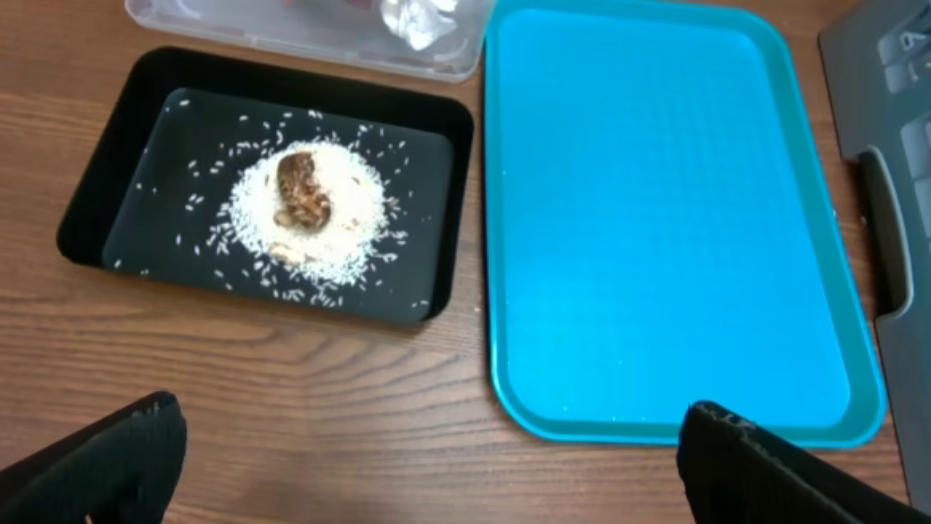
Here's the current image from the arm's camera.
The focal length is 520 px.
Is the teal tray near (676, 299) positioned less than 900 millimetres from the arm's fingertips?
Yes.

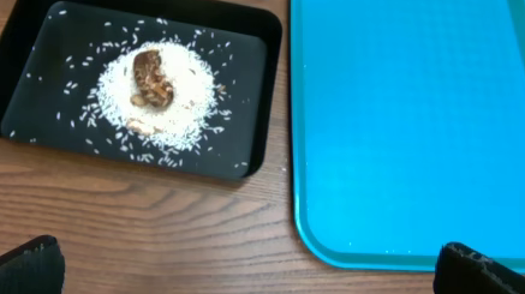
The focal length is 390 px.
Is the teal tray near (433, 161) positioned less than 300 millimetres from the arm's fingertips?
No.

